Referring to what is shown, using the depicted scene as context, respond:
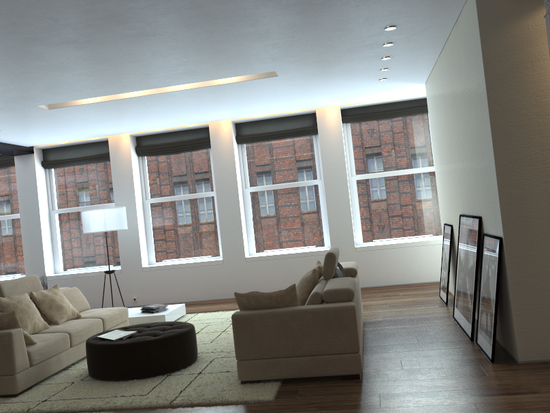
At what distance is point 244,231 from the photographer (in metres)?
10.4

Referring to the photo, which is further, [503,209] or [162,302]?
[162,302]

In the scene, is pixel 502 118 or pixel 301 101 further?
pixel 301 101

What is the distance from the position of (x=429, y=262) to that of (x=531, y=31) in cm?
551

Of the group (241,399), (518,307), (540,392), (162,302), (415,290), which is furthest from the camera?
(162,302)

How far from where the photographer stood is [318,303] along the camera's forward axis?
499cm

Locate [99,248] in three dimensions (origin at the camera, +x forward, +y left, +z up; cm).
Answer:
(1095, 321, -76)

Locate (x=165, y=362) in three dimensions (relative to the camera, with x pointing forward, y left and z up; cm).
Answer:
(544, 99, -141)

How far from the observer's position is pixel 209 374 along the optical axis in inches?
210

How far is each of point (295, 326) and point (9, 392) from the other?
2563 mm

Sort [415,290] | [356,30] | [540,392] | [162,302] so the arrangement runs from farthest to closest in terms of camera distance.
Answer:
[162,302]
[415,290]
[356,30]
[540,392]

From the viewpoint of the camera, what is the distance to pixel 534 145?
4765mm

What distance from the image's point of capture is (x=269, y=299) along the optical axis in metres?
4.93

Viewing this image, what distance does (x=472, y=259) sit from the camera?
584cm

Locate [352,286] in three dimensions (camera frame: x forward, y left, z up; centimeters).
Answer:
(515, -66, -68)

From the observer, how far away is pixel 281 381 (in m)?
4.95

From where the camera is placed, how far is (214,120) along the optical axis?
993 centimetres

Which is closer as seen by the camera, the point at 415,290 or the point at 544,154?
the point at 544,154

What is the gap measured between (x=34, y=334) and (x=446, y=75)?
5207 millimetres

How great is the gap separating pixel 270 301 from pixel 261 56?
2665 mm

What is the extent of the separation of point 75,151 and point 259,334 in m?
7.32

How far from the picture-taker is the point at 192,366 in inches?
223

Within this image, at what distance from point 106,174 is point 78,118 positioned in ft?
8.33
